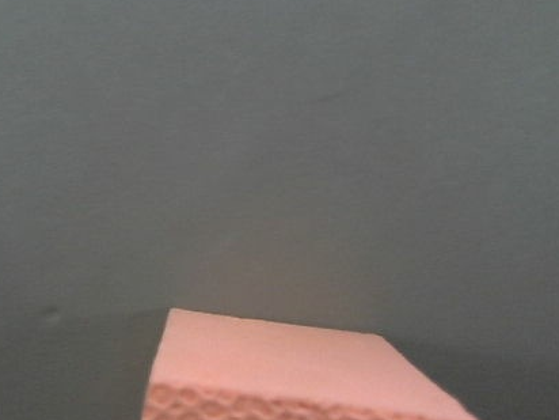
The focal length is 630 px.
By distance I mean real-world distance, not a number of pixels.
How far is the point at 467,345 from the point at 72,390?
0.352ft

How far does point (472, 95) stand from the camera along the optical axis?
17.8cm

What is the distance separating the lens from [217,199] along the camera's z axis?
0.555 ft

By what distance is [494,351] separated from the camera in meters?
0.182

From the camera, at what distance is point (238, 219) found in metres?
0.170

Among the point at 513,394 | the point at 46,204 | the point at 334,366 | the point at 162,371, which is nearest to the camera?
the point at 162,371

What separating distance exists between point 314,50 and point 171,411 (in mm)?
103

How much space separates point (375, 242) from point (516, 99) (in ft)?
0.183

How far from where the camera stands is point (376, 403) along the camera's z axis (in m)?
0.117

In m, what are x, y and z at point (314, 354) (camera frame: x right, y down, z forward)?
(0.008, 0.032, 0.145)

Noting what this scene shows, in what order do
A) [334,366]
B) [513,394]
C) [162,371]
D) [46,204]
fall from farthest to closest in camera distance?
[513,394], [46,204], [334,366], [162,371]

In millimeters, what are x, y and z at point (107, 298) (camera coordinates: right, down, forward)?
(-46, 24, 166)

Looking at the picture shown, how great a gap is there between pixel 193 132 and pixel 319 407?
0.082 m

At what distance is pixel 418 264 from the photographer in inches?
7.00

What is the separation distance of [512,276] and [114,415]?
0.374 feet

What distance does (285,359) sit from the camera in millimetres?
137

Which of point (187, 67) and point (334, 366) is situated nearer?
point (334, 366)

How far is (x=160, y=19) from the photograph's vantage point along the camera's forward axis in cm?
16.4

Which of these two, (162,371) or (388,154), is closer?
(162,371)

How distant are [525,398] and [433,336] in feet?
0.102

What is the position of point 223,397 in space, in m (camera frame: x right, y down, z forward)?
(-0.010, 0.033, 0.112)

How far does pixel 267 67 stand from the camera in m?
0.169
